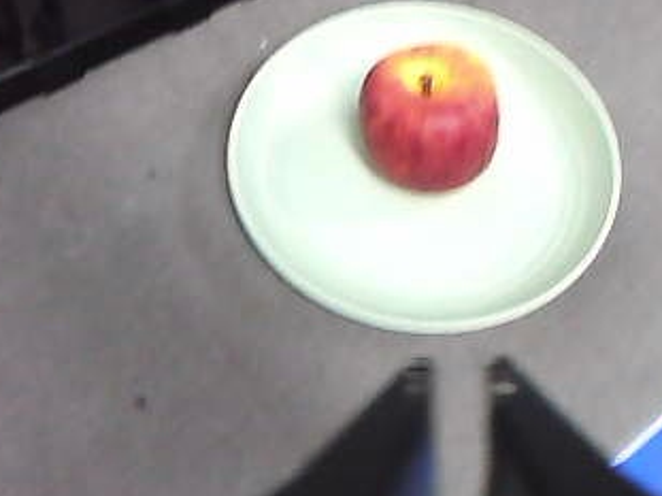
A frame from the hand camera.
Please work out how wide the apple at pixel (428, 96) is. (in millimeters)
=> The apple at pixel (428, 96): about 68 millimeters.
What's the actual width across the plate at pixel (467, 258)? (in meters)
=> I'd estimate 0.201 meters.
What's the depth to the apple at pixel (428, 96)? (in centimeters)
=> 47.2 centimeters.
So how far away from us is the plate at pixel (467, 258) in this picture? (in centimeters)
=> 48.6 centimeters from the camera.
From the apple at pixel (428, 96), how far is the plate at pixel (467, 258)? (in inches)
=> Best guess: 3.3 inches.
